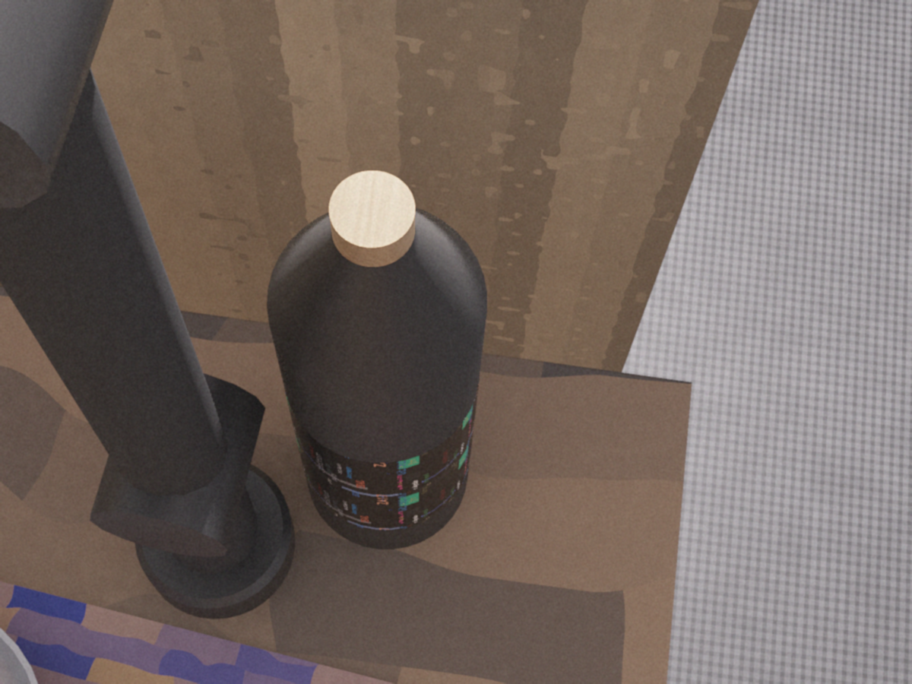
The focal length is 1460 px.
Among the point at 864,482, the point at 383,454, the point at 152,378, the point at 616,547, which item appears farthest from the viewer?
the point at 864,482

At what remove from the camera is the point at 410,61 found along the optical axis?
95.0 centimetres

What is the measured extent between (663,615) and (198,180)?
22.08 inches

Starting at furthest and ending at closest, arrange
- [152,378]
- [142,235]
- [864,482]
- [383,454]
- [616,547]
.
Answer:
[864,482] → [616,547] → [383,454] → [152,378] → [142,235]

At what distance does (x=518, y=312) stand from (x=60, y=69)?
3.265 ft

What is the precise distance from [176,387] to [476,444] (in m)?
0.311

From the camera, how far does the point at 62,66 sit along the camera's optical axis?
316 mm

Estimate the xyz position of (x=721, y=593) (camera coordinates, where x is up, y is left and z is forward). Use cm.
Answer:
(-29.8, -31.4, 172.4)

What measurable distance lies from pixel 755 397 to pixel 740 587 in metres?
0.243

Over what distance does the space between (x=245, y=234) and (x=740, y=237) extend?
0.869m

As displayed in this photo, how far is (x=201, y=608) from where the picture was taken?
73.6 cm

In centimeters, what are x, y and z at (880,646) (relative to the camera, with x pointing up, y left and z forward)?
(-35.6, -49.6, 170.5)

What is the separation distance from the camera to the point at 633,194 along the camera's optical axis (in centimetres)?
107.2

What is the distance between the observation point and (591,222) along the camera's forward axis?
1121 mm

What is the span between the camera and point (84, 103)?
35.4cm

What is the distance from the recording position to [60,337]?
44.7 centimetres

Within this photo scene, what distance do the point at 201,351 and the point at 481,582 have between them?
20.4 centimetres

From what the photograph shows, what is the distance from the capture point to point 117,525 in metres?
0.629

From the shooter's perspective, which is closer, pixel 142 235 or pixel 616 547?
pixel 142 235

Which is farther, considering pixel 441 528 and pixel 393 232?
pixel 441 528

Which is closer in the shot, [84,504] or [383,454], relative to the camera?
[383,454]

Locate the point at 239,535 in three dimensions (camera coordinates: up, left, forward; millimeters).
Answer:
(-93, 105, 704)

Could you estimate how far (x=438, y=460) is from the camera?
2.167ft
